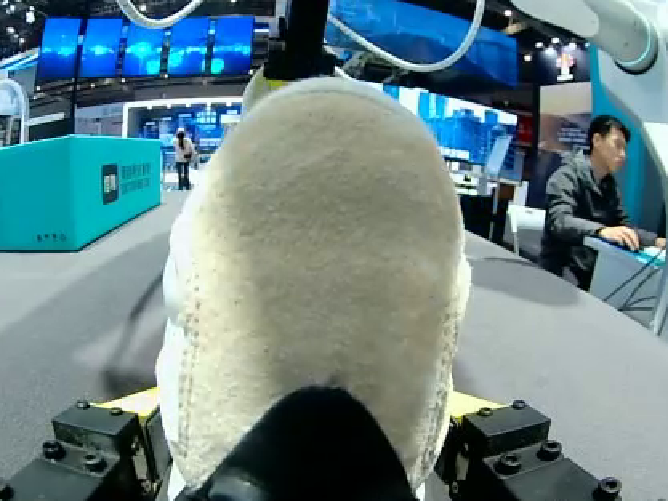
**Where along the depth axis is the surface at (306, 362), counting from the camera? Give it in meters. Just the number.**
0.06

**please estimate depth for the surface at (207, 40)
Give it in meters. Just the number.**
4.37

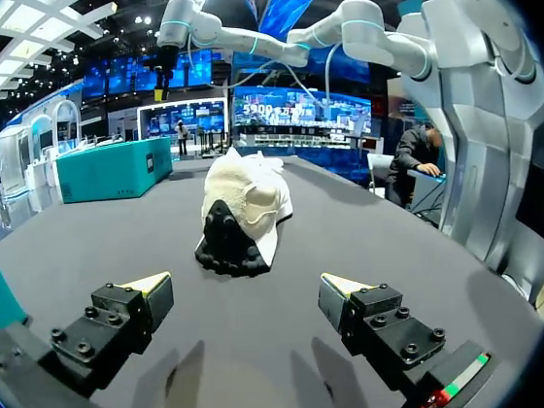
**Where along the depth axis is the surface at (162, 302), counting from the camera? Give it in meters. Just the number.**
0.08

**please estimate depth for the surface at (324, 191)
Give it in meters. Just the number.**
0.50

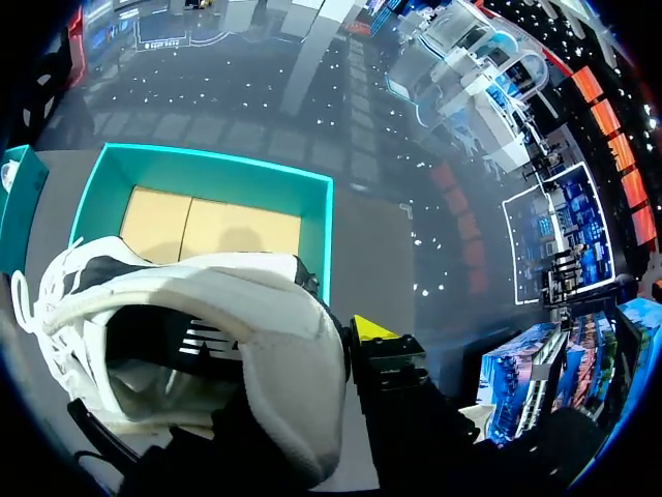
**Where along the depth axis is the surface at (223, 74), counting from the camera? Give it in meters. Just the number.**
0.43

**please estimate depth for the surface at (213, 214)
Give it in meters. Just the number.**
0.34

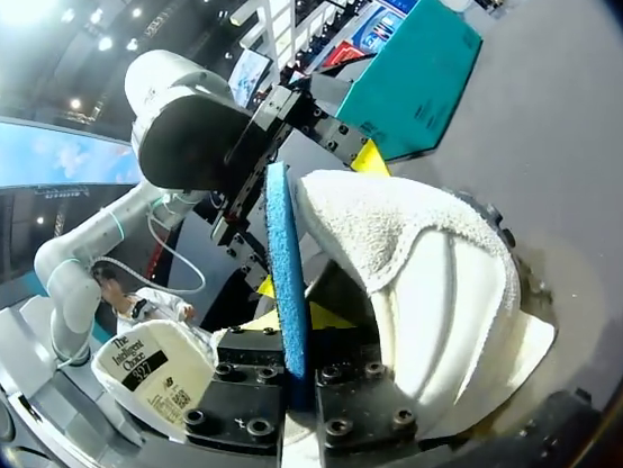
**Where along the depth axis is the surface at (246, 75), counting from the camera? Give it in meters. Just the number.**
5.11

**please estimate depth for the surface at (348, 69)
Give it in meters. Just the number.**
2.30

